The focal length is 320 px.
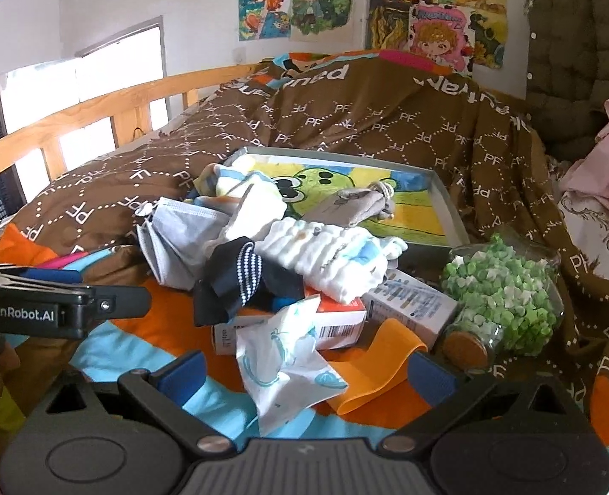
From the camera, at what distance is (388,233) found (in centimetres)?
41.0

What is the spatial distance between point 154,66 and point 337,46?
101.8 cm

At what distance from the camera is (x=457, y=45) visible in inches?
34.99

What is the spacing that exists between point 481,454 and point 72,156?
28.95 inches

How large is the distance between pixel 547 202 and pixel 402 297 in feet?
1.226

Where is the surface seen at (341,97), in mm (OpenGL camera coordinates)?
(87, 357, -684)

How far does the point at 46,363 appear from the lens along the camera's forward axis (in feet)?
0.683

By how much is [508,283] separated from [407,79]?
62.9cm

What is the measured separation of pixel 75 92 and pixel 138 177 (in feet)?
6.715

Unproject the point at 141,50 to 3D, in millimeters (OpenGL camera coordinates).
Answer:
(-913, 1145, -1357)

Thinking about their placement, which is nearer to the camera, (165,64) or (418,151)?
(418,151)

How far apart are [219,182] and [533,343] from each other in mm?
384

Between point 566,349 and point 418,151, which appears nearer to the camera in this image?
point 566,349

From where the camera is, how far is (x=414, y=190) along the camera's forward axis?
1.708 feet

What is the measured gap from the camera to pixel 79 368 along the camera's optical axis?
0.211 metres

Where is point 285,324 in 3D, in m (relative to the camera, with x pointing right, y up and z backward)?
(-0.012, -0.048, -0.193)

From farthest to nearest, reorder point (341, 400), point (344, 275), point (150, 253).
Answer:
point (150, 253), point (344, 275), point (341, 400)

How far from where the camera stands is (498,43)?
0.817 metres

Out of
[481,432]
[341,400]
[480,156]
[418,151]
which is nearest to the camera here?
[481,432]

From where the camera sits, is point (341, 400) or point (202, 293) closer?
point (341, 400)

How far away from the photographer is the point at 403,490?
0.039 metres

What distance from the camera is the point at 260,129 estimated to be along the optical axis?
655 millimetres

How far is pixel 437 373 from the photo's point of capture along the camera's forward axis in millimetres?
97
